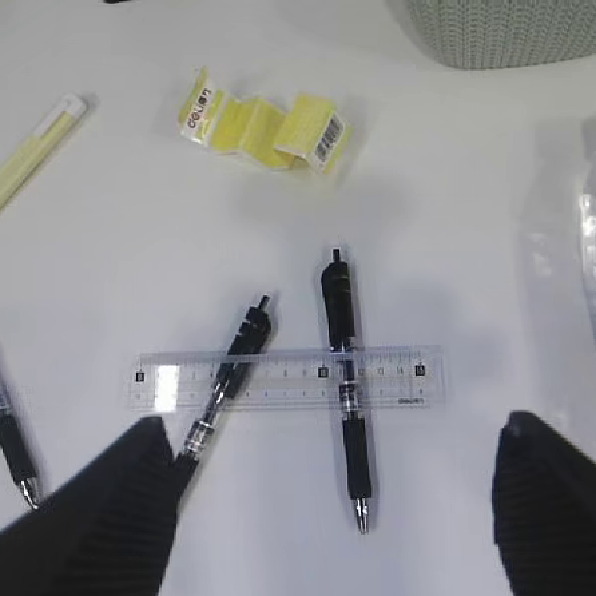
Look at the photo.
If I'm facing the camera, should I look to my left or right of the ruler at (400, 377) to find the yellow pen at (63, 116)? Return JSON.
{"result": "right"}
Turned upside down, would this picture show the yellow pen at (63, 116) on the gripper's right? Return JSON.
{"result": "yes"}
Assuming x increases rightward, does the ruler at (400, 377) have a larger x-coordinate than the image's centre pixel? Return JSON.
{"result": "yes"}
